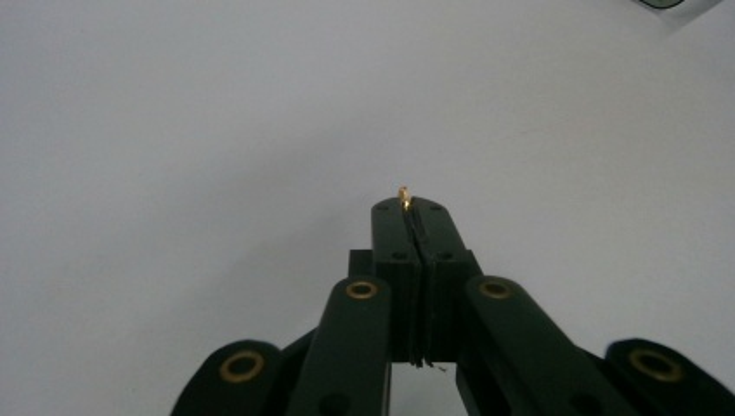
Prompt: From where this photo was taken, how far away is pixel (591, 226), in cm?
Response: 16.9 cm

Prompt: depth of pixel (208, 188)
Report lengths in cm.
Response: 17.4 cm

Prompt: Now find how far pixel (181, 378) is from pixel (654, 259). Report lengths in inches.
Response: 7.7 in

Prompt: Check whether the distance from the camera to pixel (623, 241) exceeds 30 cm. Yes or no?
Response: No

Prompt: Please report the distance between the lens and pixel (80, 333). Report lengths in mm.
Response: 140 mm

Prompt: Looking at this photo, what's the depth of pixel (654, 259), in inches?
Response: 6.3 in

